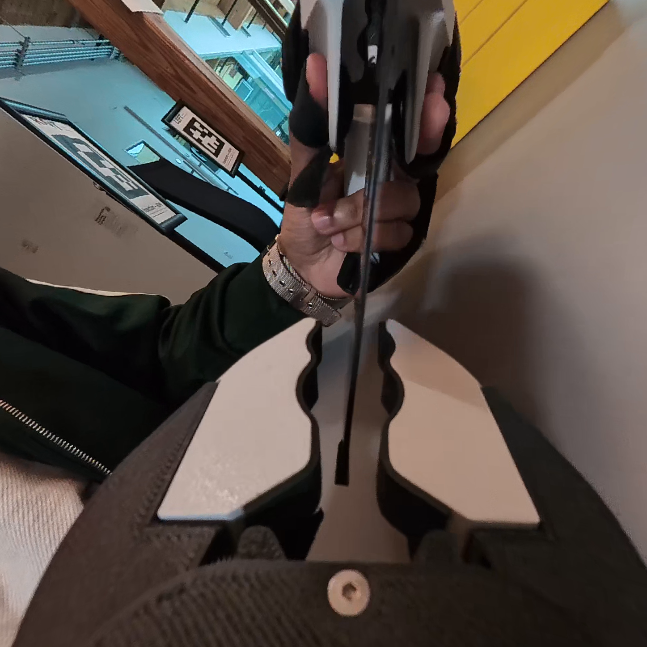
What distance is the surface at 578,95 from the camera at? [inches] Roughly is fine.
That's 10 inches.
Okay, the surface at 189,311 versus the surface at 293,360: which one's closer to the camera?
Looks like the surface at 293,360.
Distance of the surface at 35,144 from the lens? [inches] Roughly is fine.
Roughly 142 inches.
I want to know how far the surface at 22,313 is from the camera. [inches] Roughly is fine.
13 inches, roughly.
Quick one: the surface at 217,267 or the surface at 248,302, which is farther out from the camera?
Looks like the surface at 217,267.
